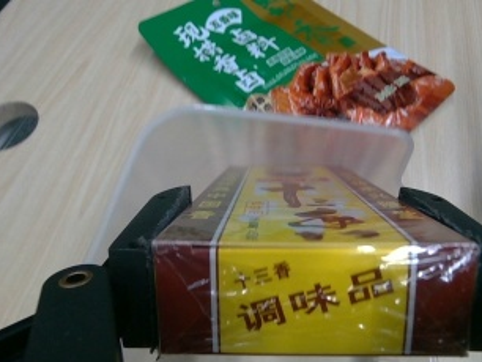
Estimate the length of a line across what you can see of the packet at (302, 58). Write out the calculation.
True size: about 25.2 cm
Opposite edges: (145, 38), (434, 75)
Size in pixels = sqrt((434 - 145)^2 + (75 - 38)^2) = 291 px
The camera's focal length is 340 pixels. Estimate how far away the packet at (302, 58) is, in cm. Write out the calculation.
Depth = focal length * true size / size in pixels = 340 * 25.2 / 291 = 29.4 cm
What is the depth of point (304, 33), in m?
0.31
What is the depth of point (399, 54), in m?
0.30
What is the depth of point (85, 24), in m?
0.33
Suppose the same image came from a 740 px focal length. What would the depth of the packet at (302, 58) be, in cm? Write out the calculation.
Depth = focal length * true size / size in pixels = 740 * 25.2 / 291 = 64.1 cm
